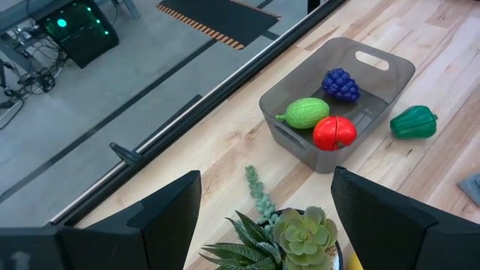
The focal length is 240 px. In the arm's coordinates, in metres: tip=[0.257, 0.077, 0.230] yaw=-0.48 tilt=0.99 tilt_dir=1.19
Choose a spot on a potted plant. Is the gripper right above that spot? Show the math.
Potted plant: pixel (292, 240)
Spot straight below the gripper: (278, 252)
Gap right in the picture ~ 0.014 m
Gap up in the picture ~ 0.012 m
Picture right, in the arm's axes = (cos(yaw), sin(yaw)) = (cos(-0.48), sin(-0.48)) = (0.887, -0.462)
Picture up, in the arm's axes = (-sin(yaw), cos(yaw)) = (0.462, 0.887)
Move = gap right * picture right + gap up * picture up = 0.014 * (0.887, -0.462) + 0.012 * (0.462, 0.887) = (0.018, 0.004) m
Target = tip + move = (0.257, 0.077) + (0.018, 0.004) = (0.275, 0.081) m
Length of the move = sqrt(0.018**2 + 0.004**2) = 0.018 m
Lined up (within 0.02 m)? 0.018 < 0.02, so yes
